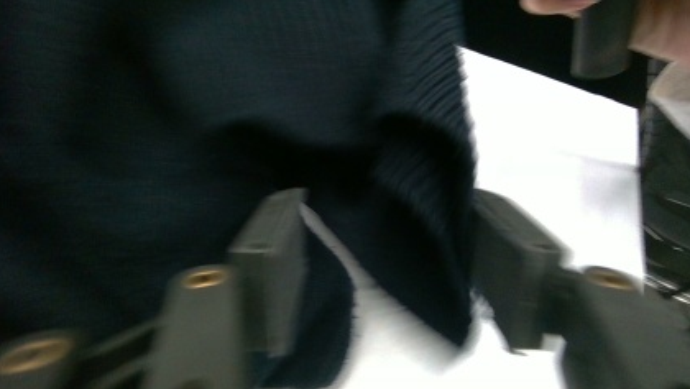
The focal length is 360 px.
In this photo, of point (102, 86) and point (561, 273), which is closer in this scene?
point (561, 273)

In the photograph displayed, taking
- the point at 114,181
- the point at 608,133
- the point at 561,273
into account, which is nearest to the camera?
the point at 561,273

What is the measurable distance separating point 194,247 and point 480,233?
0.381 feet

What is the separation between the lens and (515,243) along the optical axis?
0.243 feet

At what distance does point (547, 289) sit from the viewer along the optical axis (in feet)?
0.238

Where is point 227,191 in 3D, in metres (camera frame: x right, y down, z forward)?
(-0.052, -0.001, 0.158)

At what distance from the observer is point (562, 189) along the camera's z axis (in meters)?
0.250

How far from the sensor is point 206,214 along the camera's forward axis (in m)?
0.154

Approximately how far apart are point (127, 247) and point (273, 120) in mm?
76

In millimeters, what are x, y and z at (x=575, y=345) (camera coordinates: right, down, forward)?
(43, 28, 65)

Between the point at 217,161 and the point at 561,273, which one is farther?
the point at 217,161

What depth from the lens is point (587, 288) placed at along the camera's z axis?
0.065 metres

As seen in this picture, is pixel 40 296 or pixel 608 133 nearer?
pixel 40 296

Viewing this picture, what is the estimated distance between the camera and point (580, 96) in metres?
0.365

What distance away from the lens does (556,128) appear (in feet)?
1.014

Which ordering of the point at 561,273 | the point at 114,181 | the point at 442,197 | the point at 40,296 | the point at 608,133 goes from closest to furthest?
the point at 561,273 → the point at 442,197 → the point at 40,296 → the point at 114,181 → the point at 608,133

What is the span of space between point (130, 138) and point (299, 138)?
7.7 centimetres

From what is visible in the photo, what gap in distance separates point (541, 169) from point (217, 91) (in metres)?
0.234

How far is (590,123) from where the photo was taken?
32.4cm

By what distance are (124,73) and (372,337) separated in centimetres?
15.6

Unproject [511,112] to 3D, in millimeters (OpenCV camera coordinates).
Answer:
(149, -73, 317)

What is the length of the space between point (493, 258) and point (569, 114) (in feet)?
1.046

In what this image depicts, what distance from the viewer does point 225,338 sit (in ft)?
0.184
